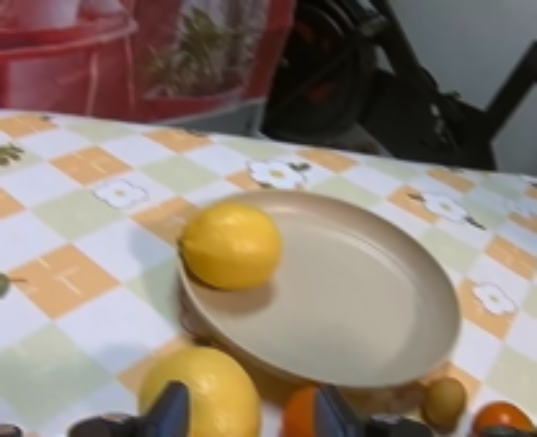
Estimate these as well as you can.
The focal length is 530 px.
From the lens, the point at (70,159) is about 447 millimeters away.
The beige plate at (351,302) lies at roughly 361 millimeters from the camera.
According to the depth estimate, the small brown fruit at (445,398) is 283 millimeters from the camera.
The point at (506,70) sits 1390 millimeters from the camera.
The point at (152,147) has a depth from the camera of 497 millimeters.
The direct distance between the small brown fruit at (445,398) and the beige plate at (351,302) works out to 102 millimeters.
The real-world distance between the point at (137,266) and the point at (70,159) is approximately 156 millimeters.
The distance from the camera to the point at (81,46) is 917 millimeters.
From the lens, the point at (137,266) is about 351 millimeters away.
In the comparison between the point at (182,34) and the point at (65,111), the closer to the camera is the point at (65,111).
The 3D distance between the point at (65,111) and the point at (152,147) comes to 560 millimeters.
